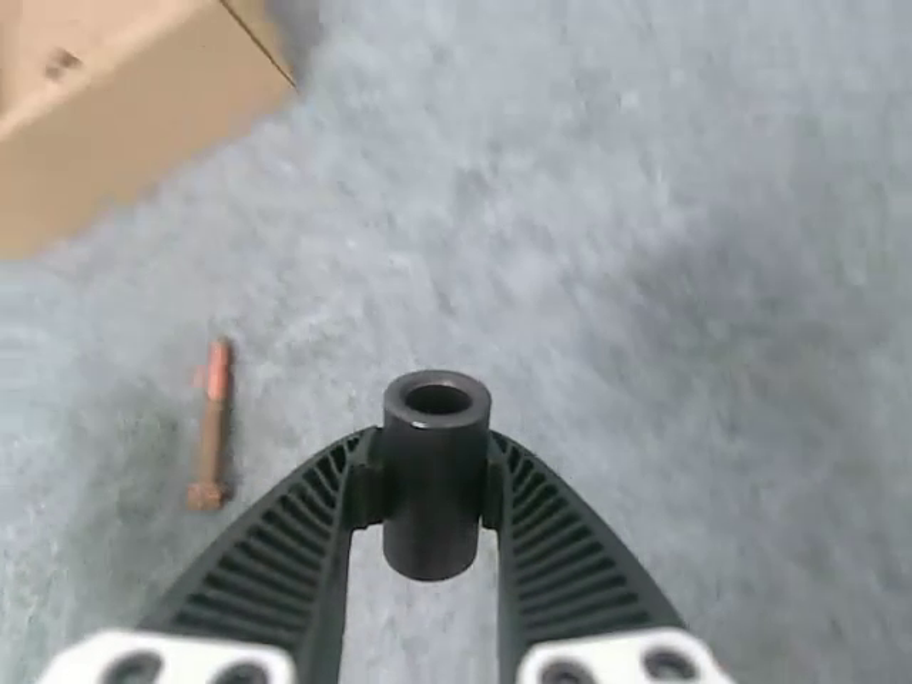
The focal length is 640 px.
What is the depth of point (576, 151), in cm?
27.4
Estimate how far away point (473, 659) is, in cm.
23.2
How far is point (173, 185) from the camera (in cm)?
33.2
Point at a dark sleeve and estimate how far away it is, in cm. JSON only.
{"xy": [435, 476], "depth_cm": 11.5}
